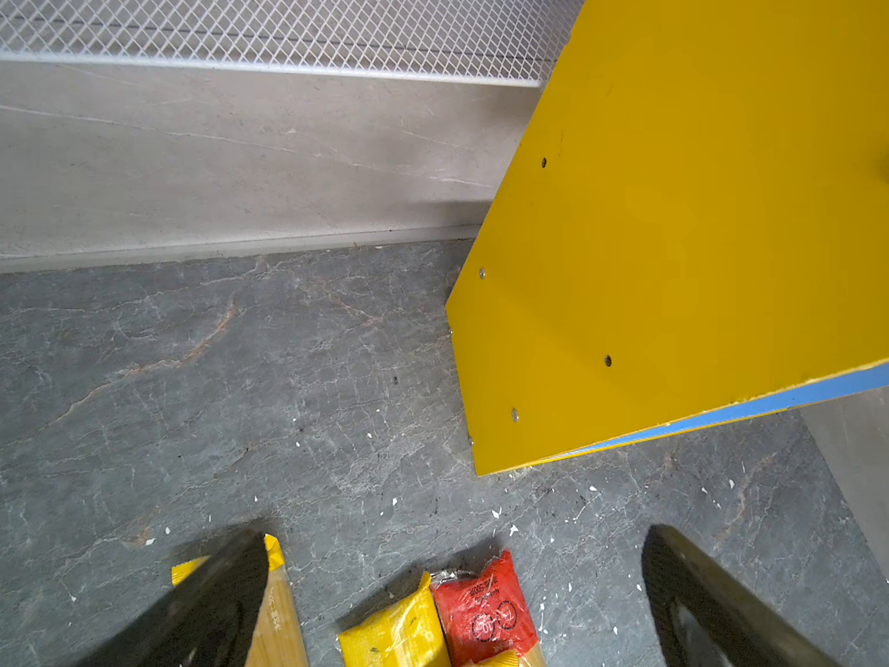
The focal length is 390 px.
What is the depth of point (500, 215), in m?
0.325
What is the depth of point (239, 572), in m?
0.084
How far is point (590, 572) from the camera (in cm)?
42.9
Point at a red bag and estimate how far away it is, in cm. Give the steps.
Pixel: (483, 608)
Opposite edges: (442, 626), (524, 599)
Size in pixels = sqrt((524 - 442)^2 + (626 - 599)^2) = 86 px
Physical size: about 8.0 cm
Depth = focal length * physical size / size in pixels = 390 * 8.0 / 86 = 36.3 cm
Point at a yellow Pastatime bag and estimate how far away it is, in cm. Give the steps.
Pixel: (394, 649)
Opposite edges: (342, 652), (442, 629)
Size in pixels = sqrt((442 - 342)^2 + (652 - 629)^2) = 103 px
Physical size: about 8.7 cm
Depth = focal length * physical size / size in pixels = 390 * 8.7 / 103 = 32.9 cm
